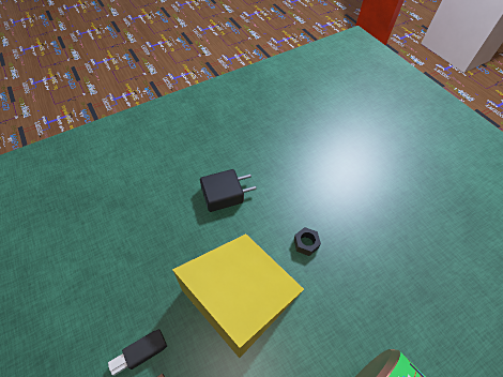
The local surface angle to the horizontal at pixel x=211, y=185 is 0°.
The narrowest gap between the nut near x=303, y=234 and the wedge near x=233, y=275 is 26 millimetres.
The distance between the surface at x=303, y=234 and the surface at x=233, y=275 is 98 millimetres.
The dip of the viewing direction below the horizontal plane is 57°.
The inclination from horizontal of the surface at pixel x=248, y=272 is 34°.
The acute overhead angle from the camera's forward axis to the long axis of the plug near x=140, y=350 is 55°.
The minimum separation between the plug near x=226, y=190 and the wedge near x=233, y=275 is 39 millimetres.
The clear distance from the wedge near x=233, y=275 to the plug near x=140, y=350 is 40 millimetres.
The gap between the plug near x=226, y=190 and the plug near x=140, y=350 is 139 millimetres.
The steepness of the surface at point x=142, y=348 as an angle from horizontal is 0°.
